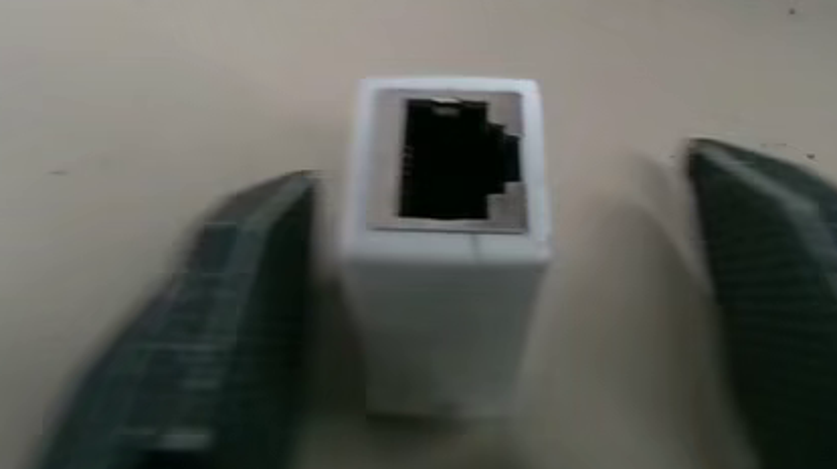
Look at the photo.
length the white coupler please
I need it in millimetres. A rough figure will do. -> 38 mm
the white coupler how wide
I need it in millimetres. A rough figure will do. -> 18 mm
